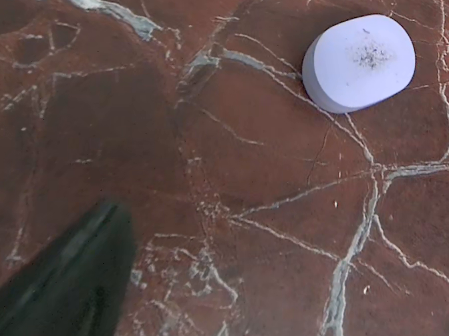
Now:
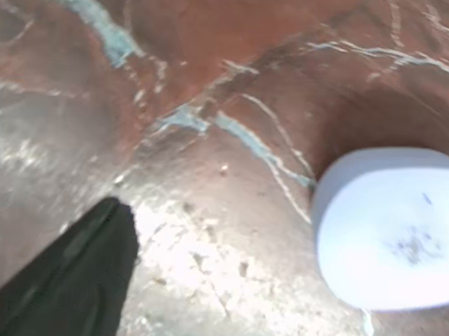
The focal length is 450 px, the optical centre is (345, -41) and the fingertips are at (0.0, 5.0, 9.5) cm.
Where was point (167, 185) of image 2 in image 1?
[206, 105]
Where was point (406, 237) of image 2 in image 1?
[363, 53]
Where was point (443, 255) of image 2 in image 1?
[388, 58]
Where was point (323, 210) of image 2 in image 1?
[312, 60]
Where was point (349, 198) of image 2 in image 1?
[323, 44]
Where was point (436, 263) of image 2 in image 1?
[385, 63]
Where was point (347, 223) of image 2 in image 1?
[326, 60]
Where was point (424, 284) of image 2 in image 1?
[385, 78]
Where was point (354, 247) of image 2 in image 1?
[337, 70]
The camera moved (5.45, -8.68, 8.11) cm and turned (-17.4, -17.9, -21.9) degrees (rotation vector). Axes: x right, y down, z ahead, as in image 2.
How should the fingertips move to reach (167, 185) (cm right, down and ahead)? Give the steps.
Same point in image 1: (206, 105)
Lens distortion: small
With the camera's turn undone = (206, 105) rotated by (17.4, 17.9, 21.9) degrees = (336, -69)
Shift in y = -69 - 185 = -254 px
Pixels from centre = -69 - (-41) = -28 px
Depth = (focal length × move down - pixels from centre × move ahead) / shift = (450 × (-8.68) - (-28) × 8.11) / (-254) = (-3906 - (-227.08)) / (-254) = -3678.92 / (-254) = 14.5 cm
Right of the camera ≈ -5.7 cm
Down from the camera ≈ 6.8 cm
From the fingertips = (right, down, depth) - fingertips = (-5.7, 6.8, 14.5) - (0.0, 5.0, 9.5) = (-5.7, 1.8, 5.0) cm
Between the fingers? no
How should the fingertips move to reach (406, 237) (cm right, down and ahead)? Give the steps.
Same point in image 1: (363, 53)
Lens distortion: small
With the camera's turn undone = (363, 53) rotated by (17.4, 17.9, 21.9) degrees = (494, -54)
Shift in y = -54 - 237 = -291 px
Pixels from centre = -54 - (-41) = -13 px
Depth = (focal length × move down - pixels from centre × move ahead) / shift = (450 × (-8.68) - (-13) × 8.11) / (-291) = (-3906 - (-105.43)) / (-291) = -3800.57 / (-291) = 13.1 cm
Right of the camera ≈ 1.8 cm
Down from the camera ≈ 7.6 cm
From the fingertips = (right, down, depth) - fingertips = (1.8, 7.6, 13.1) - (0.0, 5.0, 9.5) = (1.8, 2.6, 3.6) cm
Between the fingers? no
